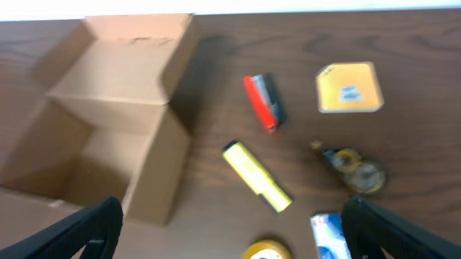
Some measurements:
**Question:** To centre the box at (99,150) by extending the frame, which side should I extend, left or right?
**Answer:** left

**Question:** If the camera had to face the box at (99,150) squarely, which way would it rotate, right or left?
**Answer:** left

